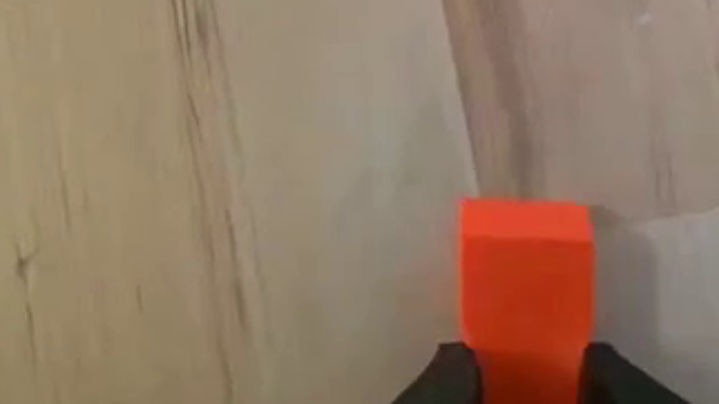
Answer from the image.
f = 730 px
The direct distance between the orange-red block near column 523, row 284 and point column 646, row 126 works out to 3.0 centimetres.
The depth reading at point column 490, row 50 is 10.4 centimetres.
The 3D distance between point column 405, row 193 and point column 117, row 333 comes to 4.4 centimetres.
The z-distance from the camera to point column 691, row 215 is 9.3 centimetres.
